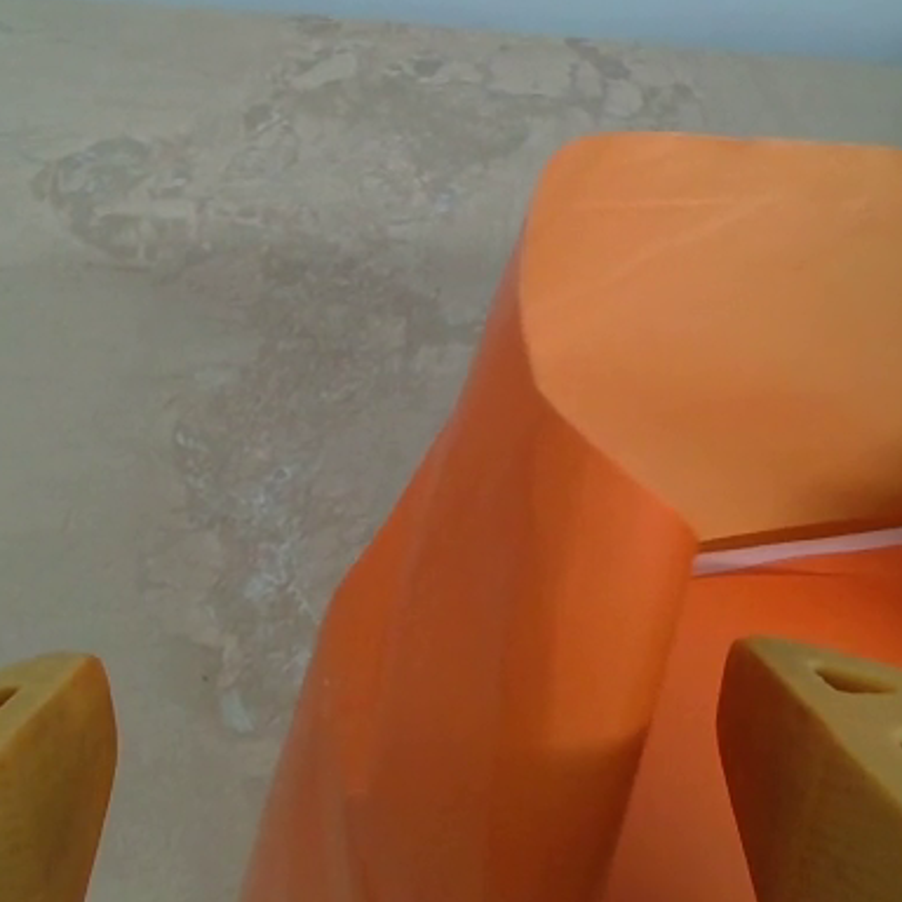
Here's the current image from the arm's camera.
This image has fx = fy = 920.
The thin orange paper sheet at (752, 339) sideways from the fingers: how far? Report lengths in centimeters.
=> Right 5.3 centimetres
Robot self-check: advance 4.5 centimetres in gripper direction; still short of the thin orange paper sheet at (752, 339)?
=> Yes
Do the fingers need to come up or go down in the wrist cam's view to aim at the thin orange paper sheet at (752, 339)?
=> Up
